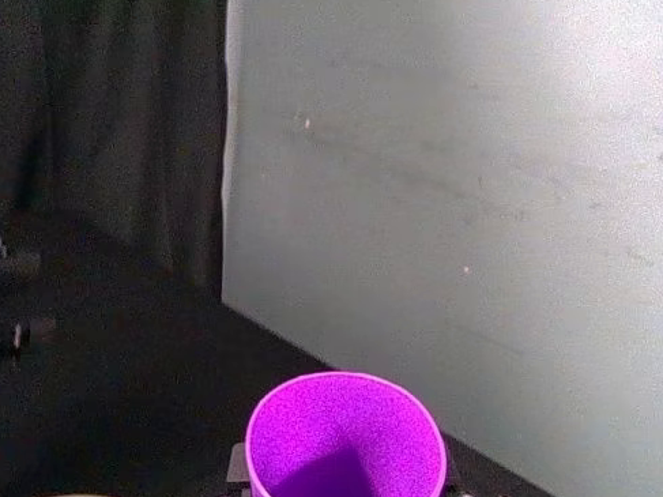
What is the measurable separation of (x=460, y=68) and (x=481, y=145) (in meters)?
0.104

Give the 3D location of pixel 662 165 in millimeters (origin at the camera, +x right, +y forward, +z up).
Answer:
(364, 610, 91)

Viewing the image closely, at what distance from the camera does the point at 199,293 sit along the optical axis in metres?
0.674

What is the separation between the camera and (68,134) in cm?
85.4

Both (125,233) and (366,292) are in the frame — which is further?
(125,233)

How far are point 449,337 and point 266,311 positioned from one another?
0.389 m

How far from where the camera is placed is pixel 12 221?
30.94 inches

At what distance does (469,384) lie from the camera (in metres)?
0.818

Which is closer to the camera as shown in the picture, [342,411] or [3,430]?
[342,411]

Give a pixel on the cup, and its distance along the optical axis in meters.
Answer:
(345, 462), 0.162 meters

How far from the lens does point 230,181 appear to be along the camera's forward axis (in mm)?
1025

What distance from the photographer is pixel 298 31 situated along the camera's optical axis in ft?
2.829

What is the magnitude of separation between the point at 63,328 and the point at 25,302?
7.2 centimetres

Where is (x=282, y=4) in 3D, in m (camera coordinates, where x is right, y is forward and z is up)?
(-0.080, 0.869, 0.393)

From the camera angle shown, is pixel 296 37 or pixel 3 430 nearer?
pixel 3 430

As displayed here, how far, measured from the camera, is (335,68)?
0.836m

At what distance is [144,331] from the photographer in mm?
577

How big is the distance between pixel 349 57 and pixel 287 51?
0.405 ft
